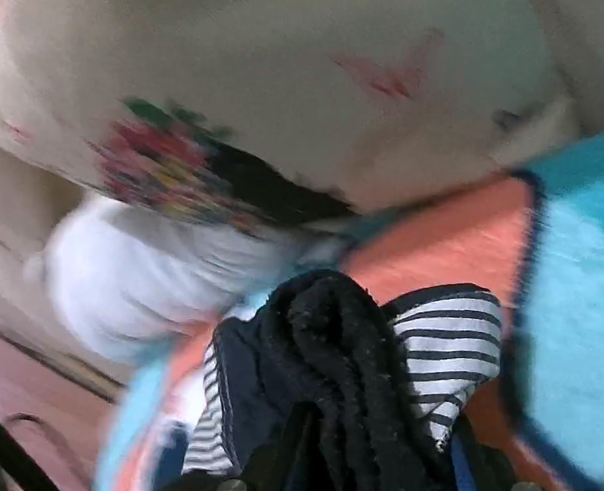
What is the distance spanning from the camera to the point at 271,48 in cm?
13.5

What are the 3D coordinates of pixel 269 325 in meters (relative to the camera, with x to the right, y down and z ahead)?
(-0.013, 0.030, 0.153)

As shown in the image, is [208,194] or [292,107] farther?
[208,194]

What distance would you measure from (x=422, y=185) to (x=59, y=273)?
398 mm

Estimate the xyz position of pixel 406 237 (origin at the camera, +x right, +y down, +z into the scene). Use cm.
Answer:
(5.8, -0.5, 22.1)

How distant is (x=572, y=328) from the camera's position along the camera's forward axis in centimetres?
11.6

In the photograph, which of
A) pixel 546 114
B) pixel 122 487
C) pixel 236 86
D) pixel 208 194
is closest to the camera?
pixel 236 86

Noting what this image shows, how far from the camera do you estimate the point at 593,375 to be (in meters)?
0.100

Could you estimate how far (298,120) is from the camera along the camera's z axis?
163mm

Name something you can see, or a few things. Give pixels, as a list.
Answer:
- pants [355, 381]

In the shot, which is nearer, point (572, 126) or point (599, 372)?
point (599, 372)

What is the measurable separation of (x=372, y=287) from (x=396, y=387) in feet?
0.363

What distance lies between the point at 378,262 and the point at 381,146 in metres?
0.075

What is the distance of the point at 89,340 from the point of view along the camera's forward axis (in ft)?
1.471

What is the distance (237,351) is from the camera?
0.160 meters

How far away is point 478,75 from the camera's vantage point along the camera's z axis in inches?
5.77

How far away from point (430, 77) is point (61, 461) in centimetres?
202.4

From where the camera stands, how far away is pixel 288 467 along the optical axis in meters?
0.084
